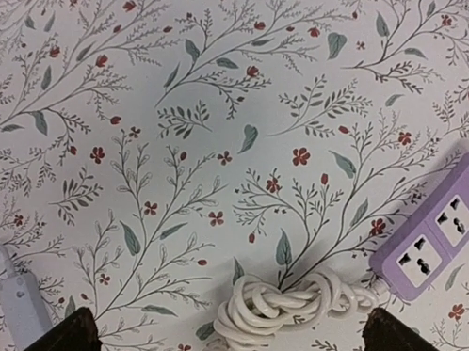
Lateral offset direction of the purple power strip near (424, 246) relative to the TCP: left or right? I'm going with right.
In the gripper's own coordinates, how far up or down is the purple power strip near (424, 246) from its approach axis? Shift 7.0 cm down.
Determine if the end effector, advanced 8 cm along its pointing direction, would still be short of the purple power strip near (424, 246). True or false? true
